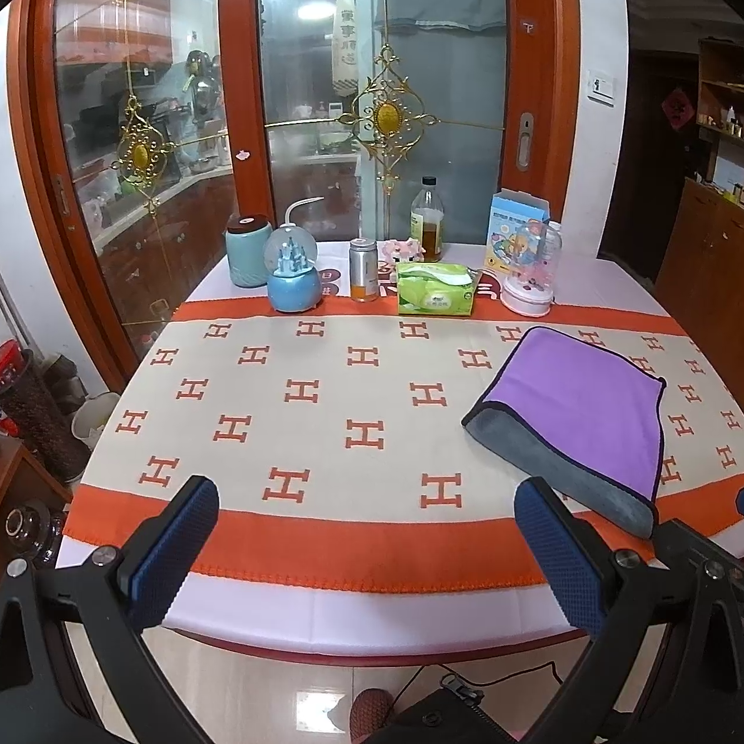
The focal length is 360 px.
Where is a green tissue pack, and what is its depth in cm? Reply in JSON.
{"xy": [436, 289], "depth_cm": 60.7}
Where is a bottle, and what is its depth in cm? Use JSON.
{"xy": [427, 218], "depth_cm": 74.2}
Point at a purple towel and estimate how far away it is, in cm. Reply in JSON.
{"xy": [583, 397], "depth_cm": 47.7}
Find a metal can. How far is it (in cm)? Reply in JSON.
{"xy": [365, 268], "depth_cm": 64.7}
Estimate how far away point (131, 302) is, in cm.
113.9
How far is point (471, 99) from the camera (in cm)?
67.8
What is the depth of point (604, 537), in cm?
32.2
